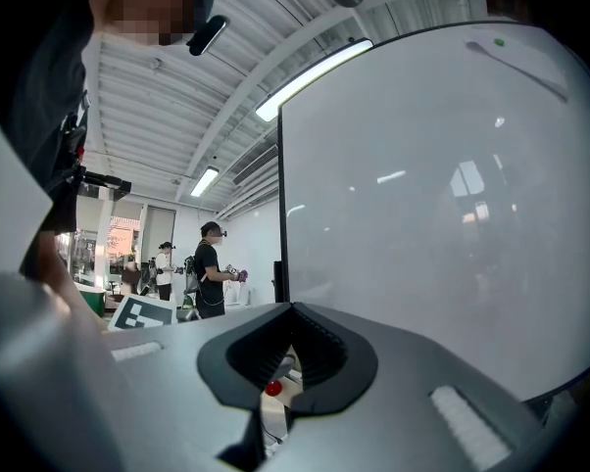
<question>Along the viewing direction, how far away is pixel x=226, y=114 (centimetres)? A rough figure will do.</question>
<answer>123 centimetres</answer>
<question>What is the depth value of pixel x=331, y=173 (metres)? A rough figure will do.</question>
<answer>0.29 metres</answer>
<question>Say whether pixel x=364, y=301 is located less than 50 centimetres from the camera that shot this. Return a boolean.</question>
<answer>true</answer>
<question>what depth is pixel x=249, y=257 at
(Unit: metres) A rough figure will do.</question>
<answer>3.30 metres</answer>
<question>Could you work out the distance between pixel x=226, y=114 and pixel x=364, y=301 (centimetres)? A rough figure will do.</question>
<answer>194 centimetres</answer>
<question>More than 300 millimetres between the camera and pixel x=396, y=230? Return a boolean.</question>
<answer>false</answer>
